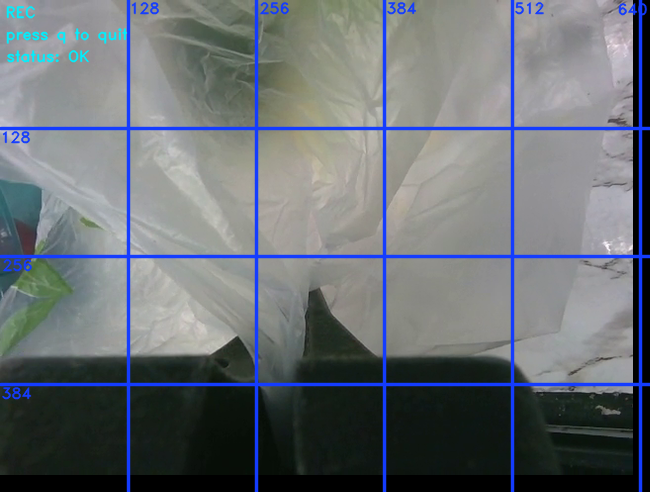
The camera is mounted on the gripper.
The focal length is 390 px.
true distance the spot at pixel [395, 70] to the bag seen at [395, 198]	0.060 m
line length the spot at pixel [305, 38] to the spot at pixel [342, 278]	0.119 m
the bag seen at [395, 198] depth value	0.192 m
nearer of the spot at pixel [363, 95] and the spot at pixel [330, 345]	the spot at pixel [330, 345]
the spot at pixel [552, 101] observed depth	0.164 m
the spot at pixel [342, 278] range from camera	0.198 m
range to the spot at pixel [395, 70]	0.181 m
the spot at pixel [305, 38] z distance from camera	0.187 m
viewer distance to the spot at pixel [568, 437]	0.193 m
